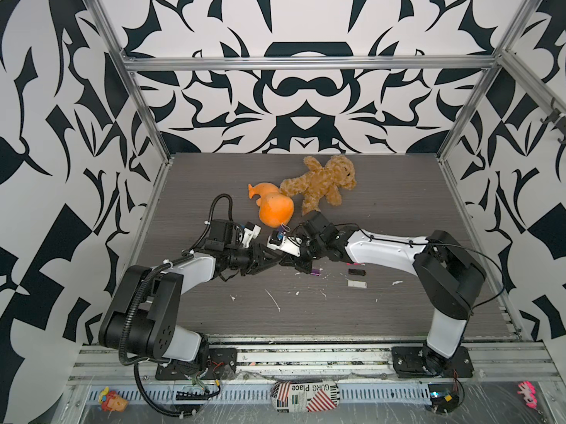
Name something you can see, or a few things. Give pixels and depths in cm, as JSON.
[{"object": "white paper tag", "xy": [363, 284], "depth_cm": 88.5}, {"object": "brown teddy bear", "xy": [327, 179], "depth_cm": 106.1}, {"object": "orange plush fish toy", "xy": [277, 208], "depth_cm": 96.2}]
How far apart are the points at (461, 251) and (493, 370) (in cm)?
49.3
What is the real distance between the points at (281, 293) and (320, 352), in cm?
18.6
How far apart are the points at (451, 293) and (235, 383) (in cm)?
56.5
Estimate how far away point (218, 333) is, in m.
0.808
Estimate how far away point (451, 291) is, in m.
0.478
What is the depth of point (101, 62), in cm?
87.5
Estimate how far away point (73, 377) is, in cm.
74.6
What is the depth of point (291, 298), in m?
0.865
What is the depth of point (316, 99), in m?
1.068
